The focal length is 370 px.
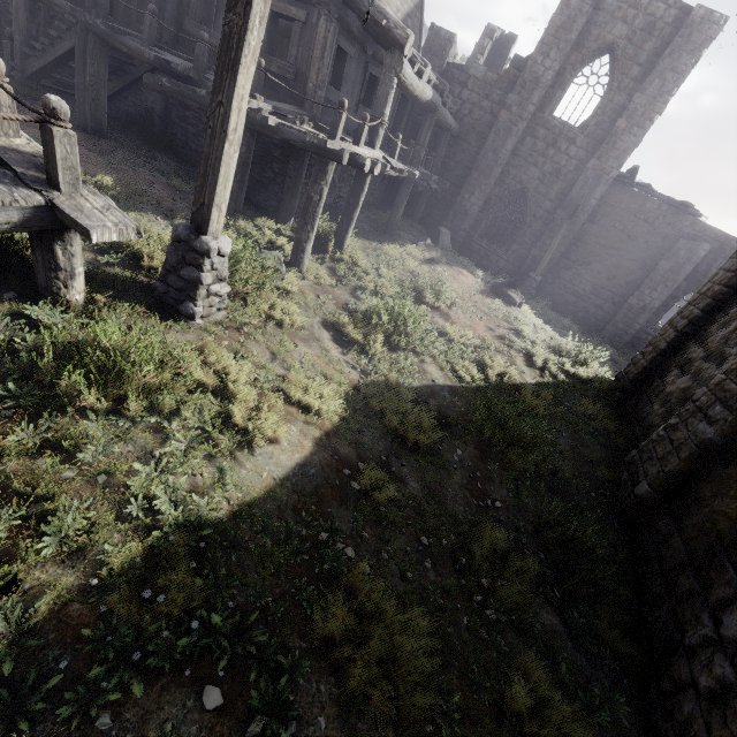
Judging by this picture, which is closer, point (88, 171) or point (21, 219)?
point (21, 219)

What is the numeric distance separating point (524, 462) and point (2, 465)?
698 cm

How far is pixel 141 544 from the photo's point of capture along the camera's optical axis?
2742 millimetres

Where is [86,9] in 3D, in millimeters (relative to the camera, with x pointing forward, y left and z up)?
(8805, 6727, 8571)

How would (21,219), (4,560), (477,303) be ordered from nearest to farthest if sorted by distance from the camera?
1. (4,560)
2. (21,219)
3. (477,303)

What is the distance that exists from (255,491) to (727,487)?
21.0ft

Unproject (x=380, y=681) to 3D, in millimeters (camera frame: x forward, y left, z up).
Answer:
(2754, -90, -2337)

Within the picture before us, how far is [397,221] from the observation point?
14.9m

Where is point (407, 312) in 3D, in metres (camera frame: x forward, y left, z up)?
(8.99, -0.94, 1.36)

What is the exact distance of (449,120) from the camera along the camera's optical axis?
1552cm

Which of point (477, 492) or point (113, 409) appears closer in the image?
point (113, 409)

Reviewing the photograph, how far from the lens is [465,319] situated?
11039 millimetres

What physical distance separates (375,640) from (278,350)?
3958 millimetres

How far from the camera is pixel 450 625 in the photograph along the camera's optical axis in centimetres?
361

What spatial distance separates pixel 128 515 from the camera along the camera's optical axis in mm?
2855

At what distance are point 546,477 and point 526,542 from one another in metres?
1.56

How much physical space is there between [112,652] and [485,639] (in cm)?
327

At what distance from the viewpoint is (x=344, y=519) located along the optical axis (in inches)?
155

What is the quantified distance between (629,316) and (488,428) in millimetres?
16477

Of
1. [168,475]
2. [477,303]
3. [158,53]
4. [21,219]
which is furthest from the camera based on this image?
[477,303]

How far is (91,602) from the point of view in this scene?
7.72ft

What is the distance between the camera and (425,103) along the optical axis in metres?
11.8

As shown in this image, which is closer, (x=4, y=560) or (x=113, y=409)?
(x=4, y=560)
